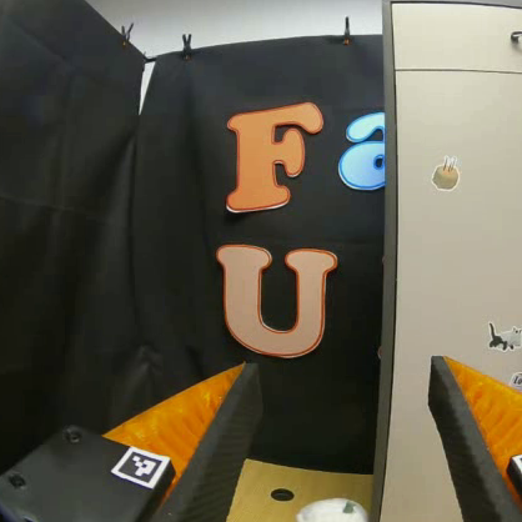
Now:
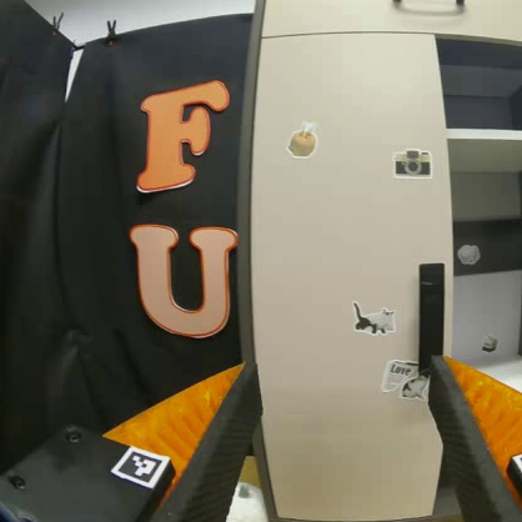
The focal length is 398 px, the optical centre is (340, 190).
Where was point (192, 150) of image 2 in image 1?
[287, 172]
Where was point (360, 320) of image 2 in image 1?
[493, 338]
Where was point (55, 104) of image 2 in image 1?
[128, 117]
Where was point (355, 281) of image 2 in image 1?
[490, 303]
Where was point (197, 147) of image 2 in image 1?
[292, 169]
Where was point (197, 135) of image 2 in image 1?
[292, 157]
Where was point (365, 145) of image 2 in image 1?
[497, 179]
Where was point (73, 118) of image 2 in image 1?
[148, 132]
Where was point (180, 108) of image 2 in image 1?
[271, 128]
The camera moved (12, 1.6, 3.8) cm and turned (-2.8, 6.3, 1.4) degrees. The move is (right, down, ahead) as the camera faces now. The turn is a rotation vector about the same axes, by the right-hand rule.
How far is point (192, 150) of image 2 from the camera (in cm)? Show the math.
In image 1: (287, 172)
Lens distortion: too large to triangulate
Depth ≈ 99.8 cm
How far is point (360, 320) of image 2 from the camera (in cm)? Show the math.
In image 1: (493, 338)
Lens distortion: too large to triangulate
Depth ≈ 42.4 cm
